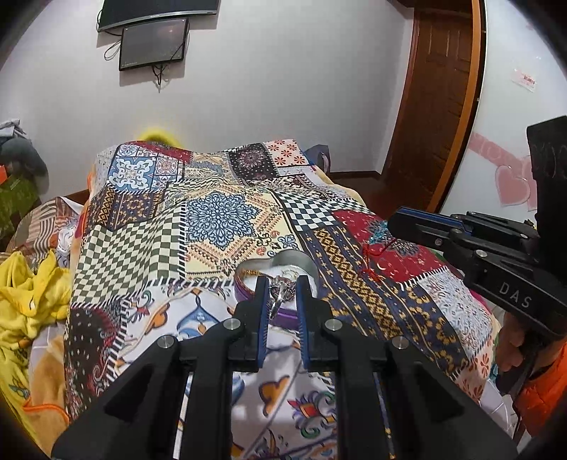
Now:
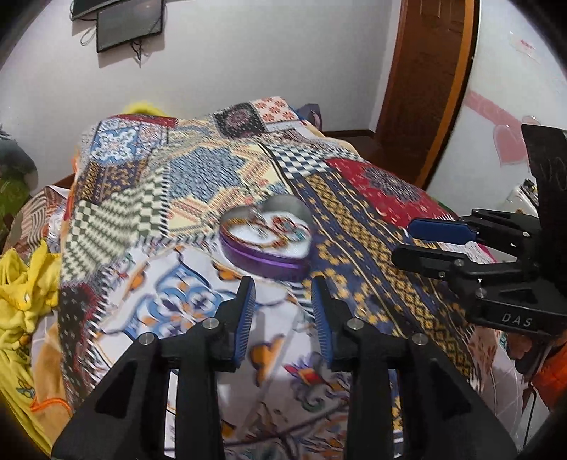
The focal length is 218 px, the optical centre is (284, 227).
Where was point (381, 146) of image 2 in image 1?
[387, 187]
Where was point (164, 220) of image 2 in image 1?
[182, 262]
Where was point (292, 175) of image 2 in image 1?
[302, 228]
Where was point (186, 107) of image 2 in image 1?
[200, 137]
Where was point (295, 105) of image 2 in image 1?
[305, 146]
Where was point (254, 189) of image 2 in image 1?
[266, 240]
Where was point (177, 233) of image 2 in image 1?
[194, 276]
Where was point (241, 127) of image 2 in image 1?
[254, 169]
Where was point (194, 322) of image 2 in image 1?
hidden
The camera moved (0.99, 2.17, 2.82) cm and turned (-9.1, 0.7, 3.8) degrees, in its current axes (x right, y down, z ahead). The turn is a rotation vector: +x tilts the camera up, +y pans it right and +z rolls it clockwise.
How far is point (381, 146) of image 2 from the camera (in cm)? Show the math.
Same point in image 1: (387, 187)
Lens distortion: too large to triangulate
Estimated depth ~ 192.4 cm
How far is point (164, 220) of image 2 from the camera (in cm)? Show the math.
Same point in image 1: (182, 262)
Lens distortion: too large to triangulate
Estimated depth ~ 23.5 cm
